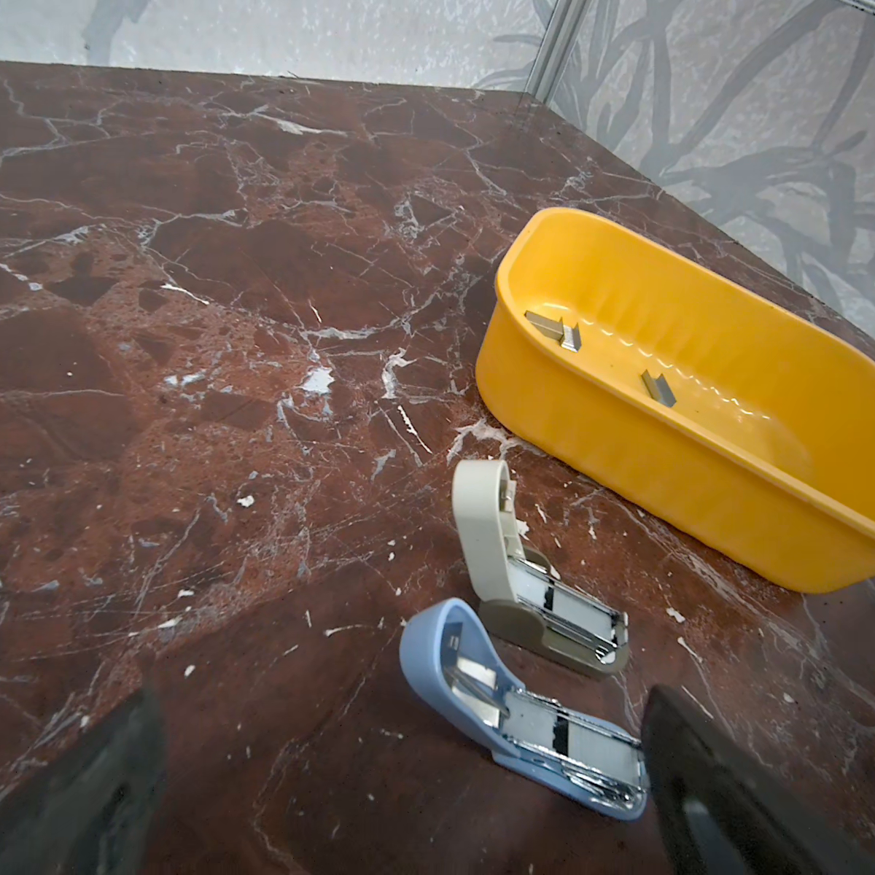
> If the photo were read like a map with north at the top, which of the cream stapler seen at (531,584) or the blue stapler seen at (523,720) would be further north?
the cream stapler
> In a left-to-right mirrored copy of this picture, which half holds the part of the yellow tub seen at (690,469): left or right?
left
